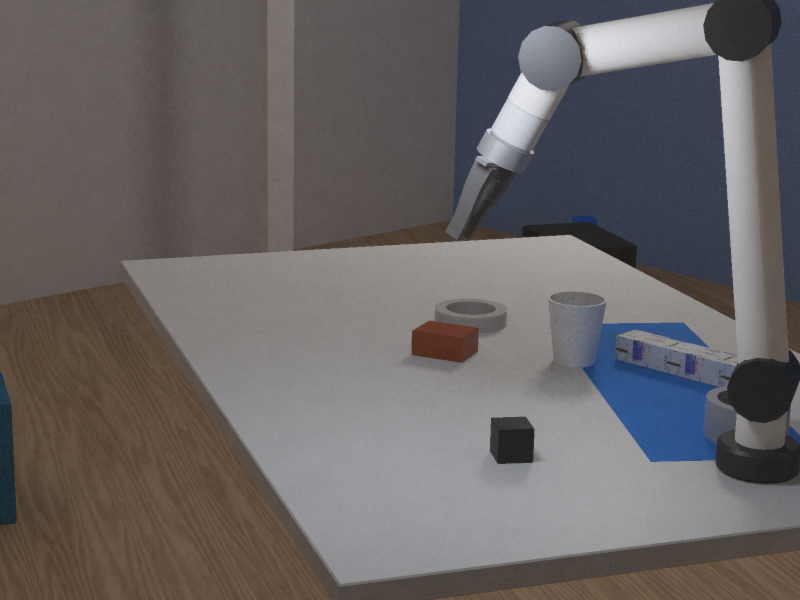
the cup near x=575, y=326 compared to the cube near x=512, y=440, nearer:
cube
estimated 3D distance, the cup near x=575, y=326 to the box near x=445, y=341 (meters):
0.18
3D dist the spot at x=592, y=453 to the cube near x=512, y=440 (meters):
0.11
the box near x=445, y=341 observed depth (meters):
2.20
